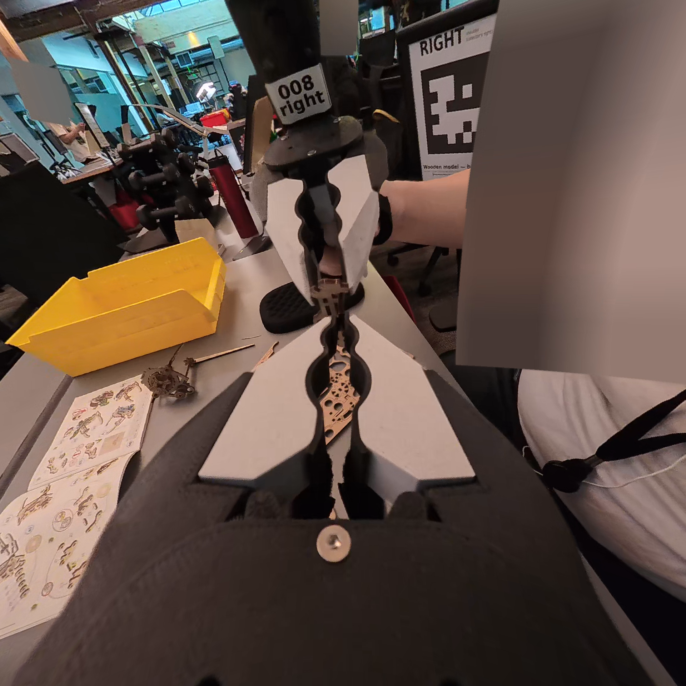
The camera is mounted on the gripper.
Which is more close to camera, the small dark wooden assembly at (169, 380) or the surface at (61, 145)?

The small dark wooden assembly at (169, 380)

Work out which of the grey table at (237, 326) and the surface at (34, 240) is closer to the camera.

The grey table at (237, 326)

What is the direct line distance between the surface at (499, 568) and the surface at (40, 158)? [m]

About 6.610 meters

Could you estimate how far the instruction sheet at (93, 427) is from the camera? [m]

About 0.408 meters

